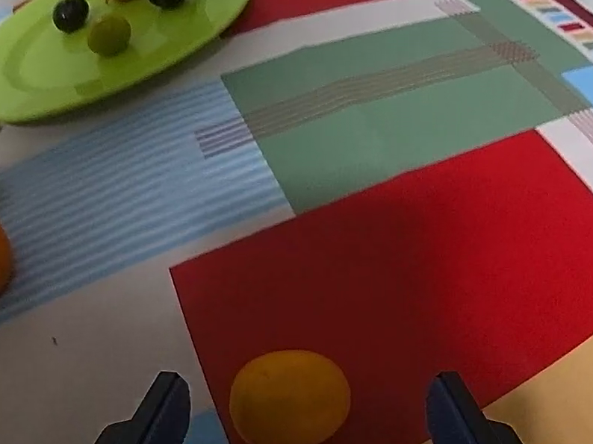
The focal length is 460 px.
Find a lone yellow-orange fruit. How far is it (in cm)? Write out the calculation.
Position in the image: (290, 401)
Endpoints: (229, 402), (351, 402)
Size in pixels = 351 - 229 = 122 px
True size ≈ 3.5 cm
Distance from the camera = focal length · true size / size in pixels = 460 · 3.5 / 122 = 13.2 cm
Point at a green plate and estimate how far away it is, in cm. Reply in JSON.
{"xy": [25, 71], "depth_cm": 26.0}
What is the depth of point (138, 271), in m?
0.177
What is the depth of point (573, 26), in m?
0.268
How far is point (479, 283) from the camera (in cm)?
16.6
